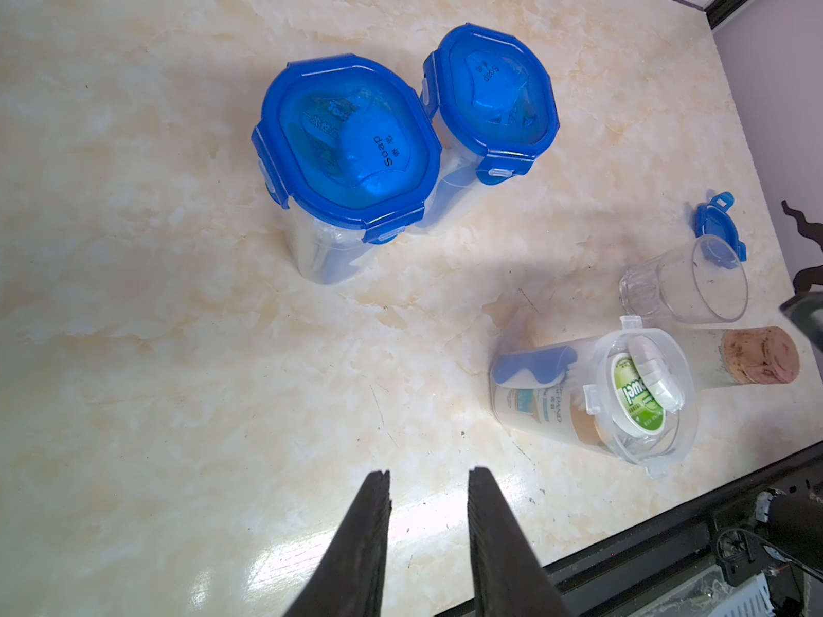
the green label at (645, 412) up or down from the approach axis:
Down.
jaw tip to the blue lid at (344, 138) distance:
14.1 cm.
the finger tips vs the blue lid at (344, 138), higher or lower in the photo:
Lower.
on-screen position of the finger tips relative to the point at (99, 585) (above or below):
Above.
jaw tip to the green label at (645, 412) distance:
16.5 cm.
